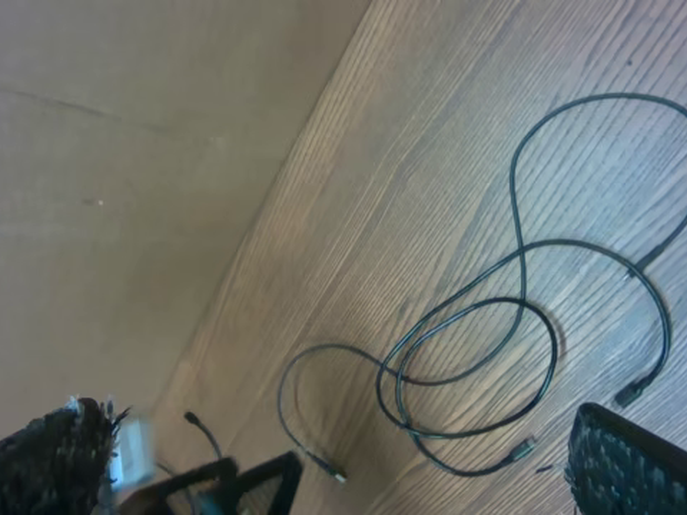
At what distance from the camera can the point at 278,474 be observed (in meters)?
0.31

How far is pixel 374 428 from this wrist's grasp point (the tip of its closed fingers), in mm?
500

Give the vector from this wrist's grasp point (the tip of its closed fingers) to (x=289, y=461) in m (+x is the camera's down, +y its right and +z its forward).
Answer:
(0.107, -0.037, 0.227)

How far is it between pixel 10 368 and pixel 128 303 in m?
0.15

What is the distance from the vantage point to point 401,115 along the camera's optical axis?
0.53 metres

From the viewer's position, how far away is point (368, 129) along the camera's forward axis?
0.56 meters

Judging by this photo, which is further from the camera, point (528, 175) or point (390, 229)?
point (390, 229)

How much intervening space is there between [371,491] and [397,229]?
1.050ft

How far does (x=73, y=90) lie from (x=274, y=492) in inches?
14.64

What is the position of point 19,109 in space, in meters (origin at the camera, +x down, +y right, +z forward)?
(-0.125, -0.273, 0.388)

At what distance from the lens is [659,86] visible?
392 mm

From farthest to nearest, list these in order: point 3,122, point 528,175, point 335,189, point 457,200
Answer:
point 335,189 → point 457,200 → point 528,175 → point 3,122

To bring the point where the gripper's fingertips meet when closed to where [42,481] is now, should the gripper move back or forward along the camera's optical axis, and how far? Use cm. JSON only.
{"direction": "back", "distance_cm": 2.1}

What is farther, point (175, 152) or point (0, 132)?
point (175, 152)

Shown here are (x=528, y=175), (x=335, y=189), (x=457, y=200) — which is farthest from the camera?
(x=335, y=189)

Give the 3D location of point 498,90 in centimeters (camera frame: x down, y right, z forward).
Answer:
(-17.0, 15.9, 47.0)

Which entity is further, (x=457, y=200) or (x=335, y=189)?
(x=335, y=189)

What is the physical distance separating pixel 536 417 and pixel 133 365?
570 mm

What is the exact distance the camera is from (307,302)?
619mm

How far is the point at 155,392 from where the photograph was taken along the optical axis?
797mm

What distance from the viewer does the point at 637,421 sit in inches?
15.94

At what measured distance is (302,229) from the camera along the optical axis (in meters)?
0.62

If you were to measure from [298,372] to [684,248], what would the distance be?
0.46 metres

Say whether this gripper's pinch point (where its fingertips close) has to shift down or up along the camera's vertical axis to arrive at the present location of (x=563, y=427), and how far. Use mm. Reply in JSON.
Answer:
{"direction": "down", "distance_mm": 128}

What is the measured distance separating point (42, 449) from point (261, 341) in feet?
1.99

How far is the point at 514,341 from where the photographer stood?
466 millimetres

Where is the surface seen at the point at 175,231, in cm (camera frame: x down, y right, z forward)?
(-3.4, -21.4, 59.2)
